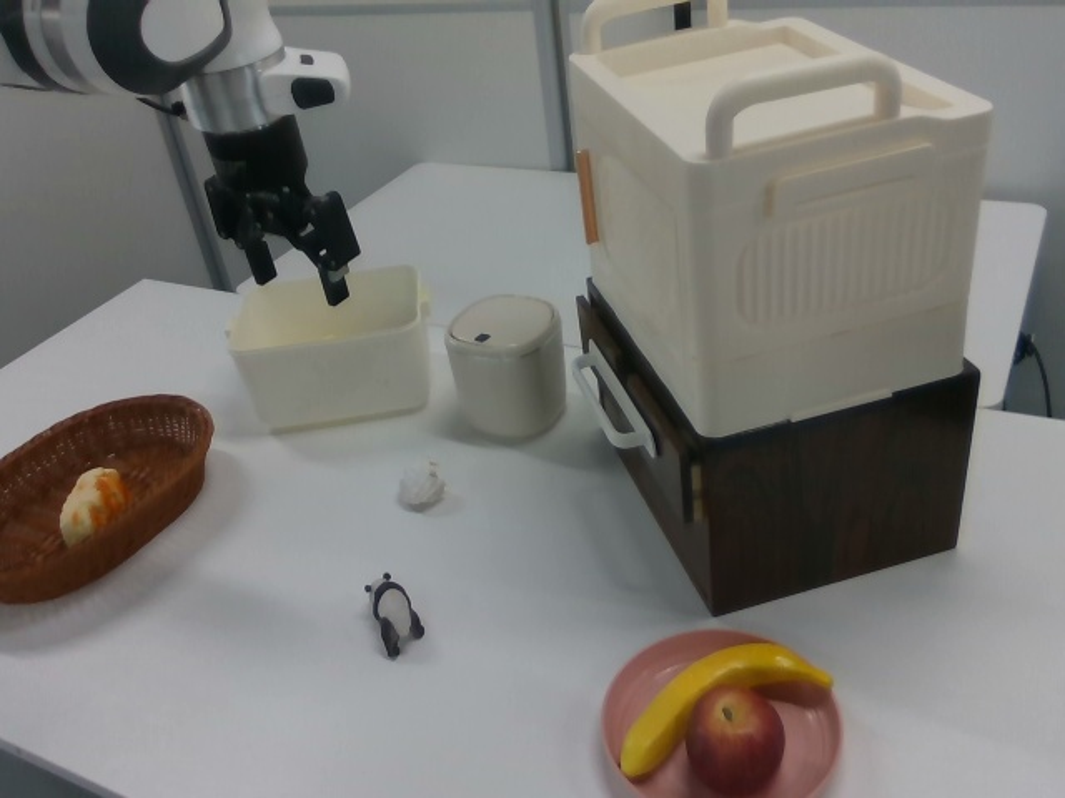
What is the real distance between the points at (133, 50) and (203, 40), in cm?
5.3
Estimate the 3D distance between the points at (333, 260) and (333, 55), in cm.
16.4
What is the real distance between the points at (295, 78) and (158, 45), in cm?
12.5
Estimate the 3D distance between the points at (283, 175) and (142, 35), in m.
0.178
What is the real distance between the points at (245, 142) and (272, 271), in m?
0.169
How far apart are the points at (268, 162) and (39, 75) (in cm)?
17.2
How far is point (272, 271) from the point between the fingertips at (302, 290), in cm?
4.4
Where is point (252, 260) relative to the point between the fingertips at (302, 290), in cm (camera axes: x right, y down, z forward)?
-4.5, -2.7, -0.1
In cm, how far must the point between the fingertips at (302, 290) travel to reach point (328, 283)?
5.6
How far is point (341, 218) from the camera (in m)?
0.836
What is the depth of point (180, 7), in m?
0.674
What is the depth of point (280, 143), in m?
0.806
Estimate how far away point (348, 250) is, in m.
0.851
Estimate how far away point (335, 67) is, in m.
0.792
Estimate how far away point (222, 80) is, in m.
0.755
